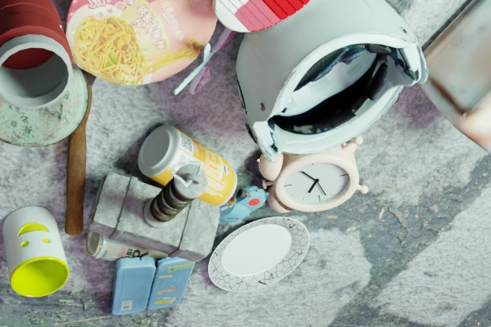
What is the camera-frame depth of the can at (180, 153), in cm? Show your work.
Edges: (143, 141), (233, 196)
Real span across the line of sight ≈ 15.2 cm
Apparent span = sqrt((233 - 143)^2 + (196 - 141)^2) = 105 px
Focal length ≈ 750 px
Distance = focal length * real span / apparent span = 750 * 15.2 / 105 = 108.6 cm
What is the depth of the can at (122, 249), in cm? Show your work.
Edges: (86, 234), (165, 257)
Real span across the line of sight ≈ 12.8 cm
Apparent span = sqrt((165 - 86)^2 + (257 - 234)^2) = 82 px
Distance = focal length * real span / apparent span = 750 * 12.8 / 82 = 117.1 cm
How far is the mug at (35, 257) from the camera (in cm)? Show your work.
Edges: (29, 206), (42, 296)
Real span across the line of sight ≈ 13.2 cm
Apparent span = sqrt((42 - 29)^2 + (296 - 206)^2) = 91 px
Distance = focal length * real span / apparent span = 750 * 13.2 / 91 = 108.8 cm
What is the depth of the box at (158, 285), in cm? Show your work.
Edges: (113, 283), (187, 283)
Real span across the line of sight ≈ 12.2 cm
Apparent span = 187 - 113 = 74 px
Distance = focal length * real span / apparent span = 750 * 12.2 / 74 = 123.6 cm
